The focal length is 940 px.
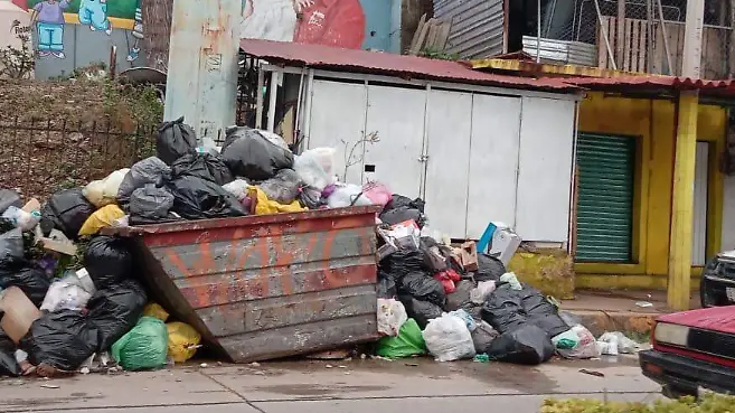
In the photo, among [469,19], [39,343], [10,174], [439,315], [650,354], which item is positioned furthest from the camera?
[469,19]

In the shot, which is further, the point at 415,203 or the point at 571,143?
the point at 571,143

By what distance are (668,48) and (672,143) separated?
2.57 meters

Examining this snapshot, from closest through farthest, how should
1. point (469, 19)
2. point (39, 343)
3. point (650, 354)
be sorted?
point (650, 354)
point (39, 343)
point (469, 19)

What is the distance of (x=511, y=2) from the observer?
18.5 meters

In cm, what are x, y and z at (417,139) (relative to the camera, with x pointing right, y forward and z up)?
(61, 1143, 82)

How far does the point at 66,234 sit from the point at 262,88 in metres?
3.55

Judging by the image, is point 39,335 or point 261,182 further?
point 261,182

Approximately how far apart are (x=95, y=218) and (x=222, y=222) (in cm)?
116

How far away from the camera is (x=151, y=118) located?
1289 cm

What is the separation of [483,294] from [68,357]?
4.24m

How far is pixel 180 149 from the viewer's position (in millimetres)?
9271

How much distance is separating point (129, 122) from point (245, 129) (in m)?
3.63

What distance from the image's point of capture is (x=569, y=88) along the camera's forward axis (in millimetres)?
12079

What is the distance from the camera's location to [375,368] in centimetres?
829

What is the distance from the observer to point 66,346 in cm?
739

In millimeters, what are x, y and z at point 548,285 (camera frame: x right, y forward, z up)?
(2246, 11901, -977)

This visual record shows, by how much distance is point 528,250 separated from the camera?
12032mm

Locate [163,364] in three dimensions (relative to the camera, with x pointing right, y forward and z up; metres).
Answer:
(-1.68, 7.76, -1.30)

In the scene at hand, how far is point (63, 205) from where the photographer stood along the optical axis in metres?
8.20

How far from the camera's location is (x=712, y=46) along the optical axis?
17.7m

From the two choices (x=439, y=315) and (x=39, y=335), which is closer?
(x=39, y=335)

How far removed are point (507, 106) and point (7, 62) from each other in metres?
10.2
